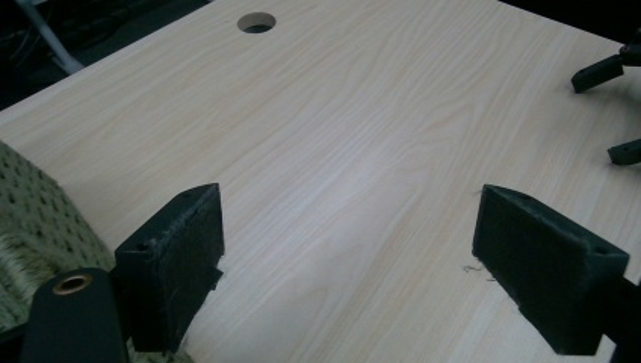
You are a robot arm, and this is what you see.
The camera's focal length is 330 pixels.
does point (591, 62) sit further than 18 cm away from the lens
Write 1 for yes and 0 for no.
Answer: 1
